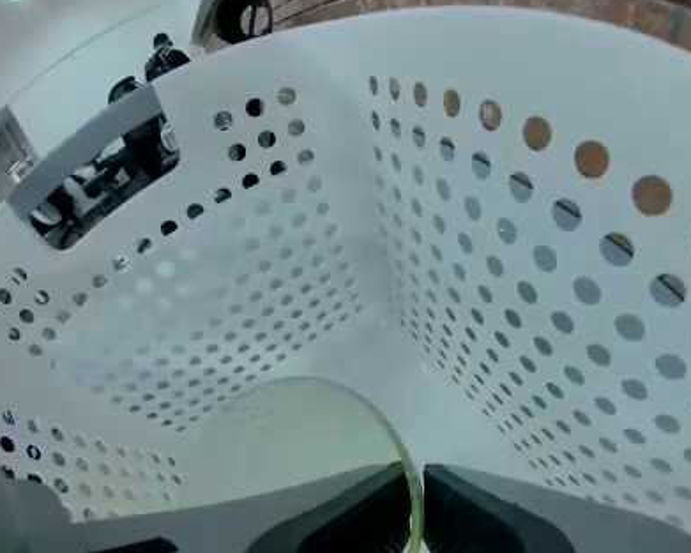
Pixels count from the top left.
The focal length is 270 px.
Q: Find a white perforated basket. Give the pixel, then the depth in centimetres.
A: (594, 320), 5.3 cm
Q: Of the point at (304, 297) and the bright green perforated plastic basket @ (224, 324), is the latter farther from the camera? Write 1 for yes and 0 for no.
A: I can't find the bright green perforated plastic basket in this picture.
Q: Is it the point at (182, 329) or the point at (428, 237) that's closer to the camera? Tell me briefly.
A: The point at (428, 237), I think.
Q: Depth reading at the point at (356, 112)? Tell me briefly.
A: Its depth is about 12.8 cm.
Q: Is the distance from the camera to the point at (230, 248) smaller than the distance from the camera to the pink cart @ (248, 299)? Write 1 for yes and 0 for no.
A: I don't see any pink cart in this image.
